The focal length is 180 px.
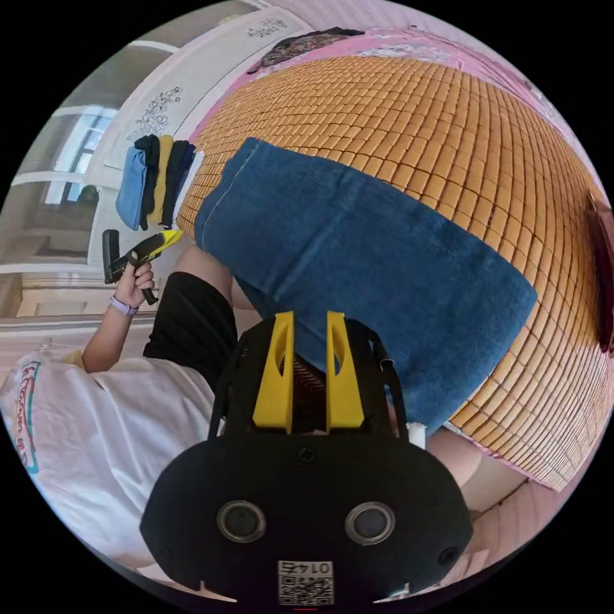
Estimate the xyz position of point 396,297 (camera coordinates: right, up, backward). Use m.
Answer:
(0.095, 0.018, -0.182)

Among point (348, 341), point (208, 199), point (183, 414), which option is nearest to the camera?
point (348, 341)

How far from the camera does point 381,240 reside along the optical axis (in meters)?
0.189

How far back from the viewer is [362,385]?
7.0 centimetres

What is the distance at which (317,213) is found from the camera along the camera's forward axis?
0.732ft

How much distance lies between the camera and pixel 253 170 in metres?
0.266

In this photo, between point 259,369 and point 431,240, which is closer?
point 259,369

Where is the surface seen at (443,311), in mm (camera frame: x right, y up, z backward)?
(140, 2, -157)

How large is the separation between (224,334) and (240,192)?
288 millimetres

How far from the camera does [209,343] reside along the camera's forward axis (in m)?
0.324

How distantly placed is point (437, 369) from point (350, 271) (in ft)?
0.487

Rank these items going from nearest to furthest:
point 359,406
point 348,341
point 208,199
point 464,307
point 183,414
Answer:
point 359,406
point 348,341
point 464,307
point 183,414
point 208,199

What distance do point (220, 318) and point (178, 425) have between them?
0.241m

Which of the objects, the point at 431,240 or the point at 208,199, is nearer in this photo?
the point at 431,240

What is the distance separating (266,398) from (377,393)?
0.147 feet

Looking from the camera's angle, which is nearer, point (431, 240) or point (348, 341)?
point (348, 341)

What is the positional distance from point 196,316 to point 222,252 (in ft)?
0.469

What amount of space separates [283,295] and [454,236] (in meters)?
0.229

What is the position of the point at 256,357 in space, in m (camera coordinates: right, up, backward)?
(-0.026, -0.022, -0.083)

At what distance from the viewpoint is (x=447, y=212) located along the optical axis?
0.539ft

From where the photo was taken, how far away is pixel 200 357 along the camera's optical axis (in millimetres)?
298

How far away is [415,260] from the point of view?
0.171m

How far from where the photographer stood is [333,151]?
23.1 centimetres
